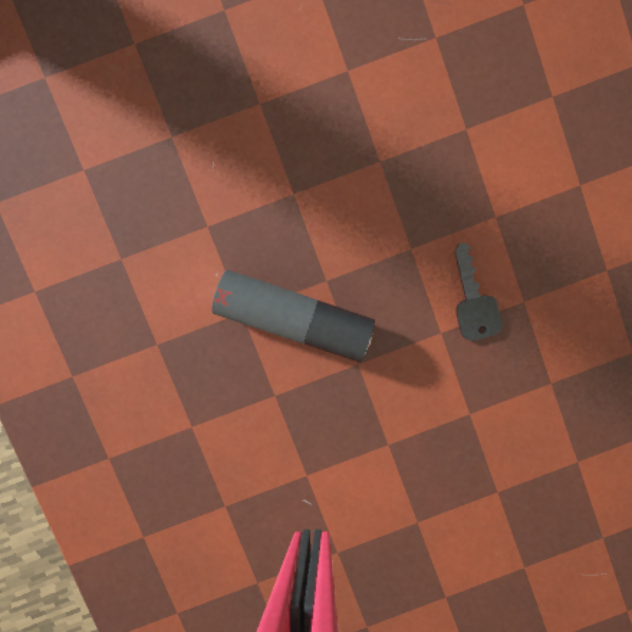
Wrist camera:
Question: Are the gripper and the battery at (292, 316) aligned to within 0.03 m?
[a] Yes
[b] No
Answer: b

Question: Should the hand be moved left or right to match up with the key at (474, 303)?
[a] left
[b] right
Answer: b

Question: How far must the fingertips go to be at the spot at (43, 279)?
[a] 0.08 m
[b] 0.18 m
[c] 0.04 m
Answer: b

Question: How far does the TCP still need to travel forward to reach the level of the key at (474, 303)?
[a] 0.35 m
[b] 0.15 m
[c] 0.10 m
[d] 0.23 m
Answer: c

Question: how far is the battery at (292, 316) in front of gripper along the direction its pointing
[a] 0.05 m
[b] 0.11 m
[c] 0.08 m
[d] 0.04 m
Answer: c

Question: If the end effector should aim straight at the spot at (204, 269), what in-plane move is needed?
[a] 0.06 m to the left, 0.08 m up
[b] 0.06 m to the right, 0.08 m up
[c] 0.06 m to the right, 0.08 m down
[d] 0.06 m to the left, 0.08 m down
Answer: a

